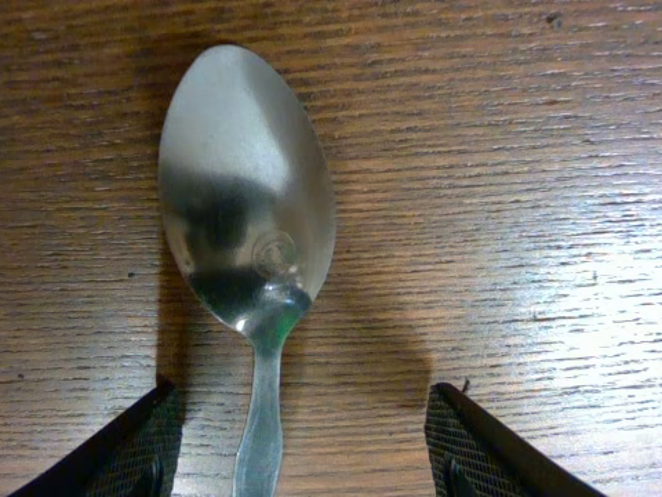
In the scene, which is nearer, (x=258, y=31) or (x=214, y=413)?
(x=258, y=31)

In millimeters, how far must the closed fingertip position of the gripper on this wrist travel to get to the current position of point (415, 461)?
34

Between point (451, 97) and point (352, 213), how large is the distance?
0.024 meters

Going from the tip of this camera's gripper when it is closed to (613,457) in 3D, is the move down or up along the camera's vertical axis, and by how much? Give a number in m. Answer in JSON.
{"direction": "down", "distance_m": 0.018}

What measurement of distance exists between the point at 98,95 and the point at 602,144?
82 millimetres

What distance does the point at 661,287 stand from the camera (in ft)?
0.301

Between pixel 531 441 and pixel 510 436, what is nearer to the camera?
pixel 510 436

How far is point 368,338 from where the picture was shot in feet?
0.297

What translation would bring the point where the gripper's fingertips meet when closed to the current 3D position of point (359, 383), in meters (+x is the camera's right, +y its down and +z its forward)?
(0.012, -0.006, 0.000)

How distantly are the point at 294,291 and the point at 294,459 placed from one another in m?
0.054

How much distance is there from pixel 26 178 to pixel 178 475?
0.074m

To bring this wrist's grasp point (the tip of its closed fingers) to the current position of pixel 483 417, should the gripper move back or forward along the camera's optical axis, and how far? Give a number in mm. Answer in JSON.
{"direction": "back", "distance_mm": 18}

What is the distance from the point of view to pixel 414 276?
85 mm

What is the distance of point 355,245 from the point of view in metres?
0.081

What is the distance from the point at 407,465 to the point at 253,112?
0.089m

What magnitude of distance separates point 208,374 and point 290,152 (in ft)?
0.166

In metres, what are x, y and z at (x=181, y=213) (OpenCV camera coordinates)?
(-0.023, -0.005, 0.066)

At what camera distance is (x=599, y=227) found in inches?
3.33

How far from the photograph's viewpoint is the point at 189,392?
9.2cm

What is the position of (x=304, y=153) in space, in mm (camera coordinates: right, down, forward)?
(-4, -14, 68)

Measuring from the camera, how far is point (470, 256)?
0.084 m

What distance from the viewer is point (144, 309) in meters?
0.083

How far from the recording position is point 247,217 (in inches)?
2.58

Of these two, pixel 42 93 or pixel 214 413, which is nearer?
pixel 42 93

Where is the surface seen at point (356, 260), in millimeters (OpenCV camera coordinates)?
(5, 2, 82)
